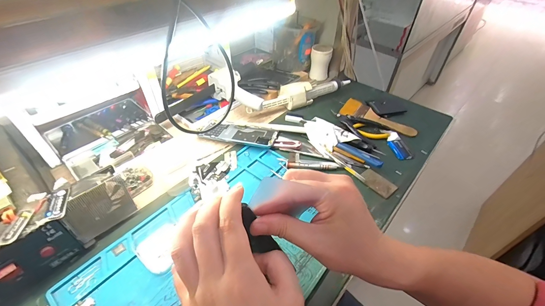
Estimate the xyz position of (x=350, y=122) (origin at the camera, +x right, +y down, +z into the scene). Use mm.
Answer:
(165, -64, 558)

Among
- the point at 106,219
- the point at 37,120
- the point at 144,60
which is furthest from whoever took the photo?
the point at 144,60

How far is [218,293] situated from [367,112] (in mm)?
524

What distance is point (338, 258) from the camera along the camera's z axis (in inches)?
8.60

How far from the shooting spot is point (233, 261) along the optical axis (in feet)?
0.638

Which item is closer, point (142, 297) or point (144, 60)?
point (142, 297)

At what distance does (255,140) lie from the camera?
528 millimetres

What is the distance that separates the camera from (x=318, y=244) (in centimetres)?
21.9

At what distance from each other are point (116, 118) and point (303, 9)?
1.821ft

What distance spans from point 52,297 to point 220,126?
14.79 inches

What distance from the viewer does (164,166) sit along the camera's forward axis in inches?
18.96

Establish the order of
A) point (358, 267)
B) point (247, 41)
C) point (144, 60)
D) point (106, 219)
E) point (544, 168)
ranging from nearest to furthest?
point (358, 267), point (106, 219), point (144, 60), point (247, 41), point (544, 168)

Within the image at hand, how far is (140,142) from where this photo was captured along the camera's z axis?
0.526 meters

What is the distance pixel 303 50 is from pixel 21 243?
0.645 meters

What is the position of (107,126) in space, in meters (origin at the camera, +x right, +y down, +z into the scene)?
(-0.331, -0.053, 0.529)

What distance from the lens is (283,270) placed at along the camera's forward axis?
0.219 m

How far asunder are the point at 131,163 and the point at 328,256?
40.7cm

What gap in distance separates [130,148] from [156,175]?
0.320ft

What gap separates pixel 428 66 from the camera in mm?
2242

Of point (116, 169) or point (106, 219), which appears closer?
point (106, 219)

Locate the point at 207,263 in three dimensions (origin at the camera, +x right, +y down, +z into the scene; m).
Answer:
(-0.048, 0.082, 0.196)

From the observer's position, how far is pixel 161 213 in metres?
0.410
